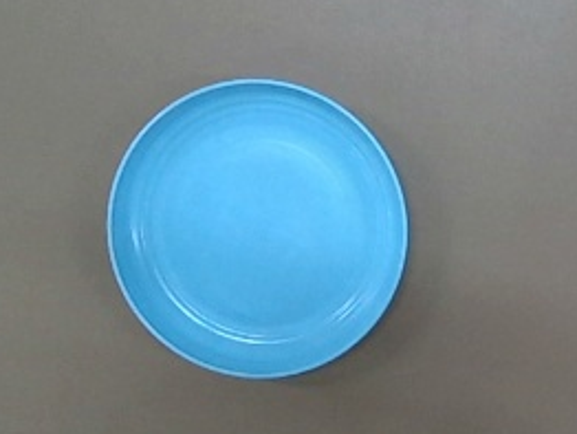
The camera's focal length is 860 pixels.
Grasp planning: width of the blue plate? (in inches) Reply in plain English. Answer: The true width of the blue plate is 7.8 inches.
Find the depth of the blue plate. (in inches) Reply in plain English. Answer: The camera is separated from the blue plate by 22.8 inches.
